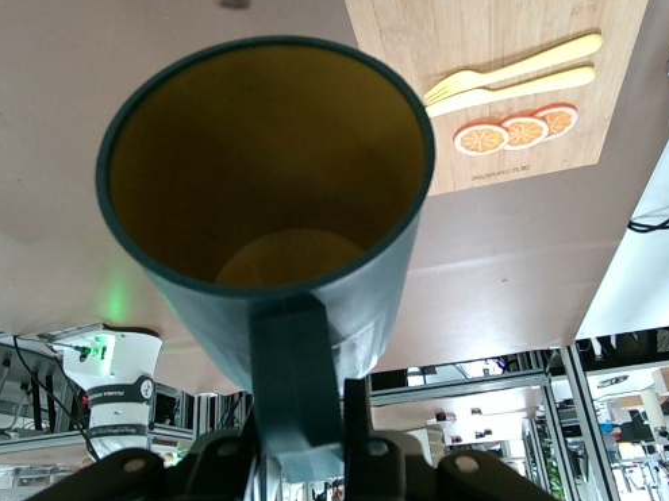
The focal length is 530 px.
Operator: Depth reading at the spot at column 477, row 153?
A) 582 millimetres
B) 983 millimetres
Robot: A
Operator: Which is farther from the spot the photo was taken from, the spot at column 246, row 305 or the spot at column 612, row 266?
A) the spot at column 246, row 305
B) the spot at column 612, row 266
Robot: B
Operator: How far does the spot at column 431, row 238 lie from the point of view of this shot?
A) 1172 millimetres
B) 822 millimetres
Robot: B
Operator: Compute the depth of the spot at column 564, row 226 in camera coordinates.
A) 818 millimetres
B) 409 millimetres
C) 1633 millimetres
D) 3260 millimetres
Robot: A
